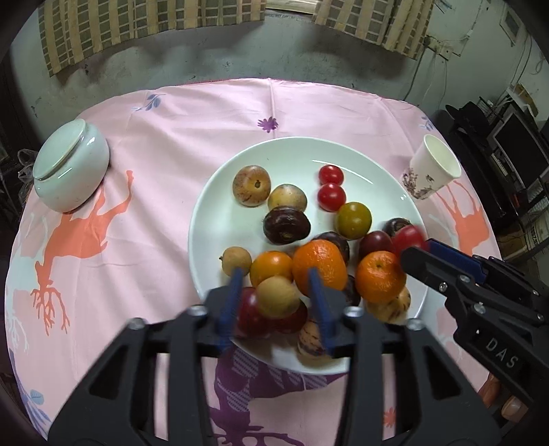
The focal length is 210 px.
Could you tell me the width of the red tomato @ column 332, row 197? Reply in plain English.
The width across the red tomato @ column 332, row 197 works out to 1.2 inches.

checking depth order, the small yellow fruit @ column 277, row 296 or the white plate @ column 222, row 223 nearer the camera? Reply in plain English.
The nearer to the camera, of the small yellow fruit @ column 277, row 296 and the white plate @ column 222, row 223, is the small yellow fruit.

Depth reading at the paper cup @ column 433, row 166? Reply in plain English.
The camera sees the paper cup @ column 433, row 166 at a depth of 7.9 inches.

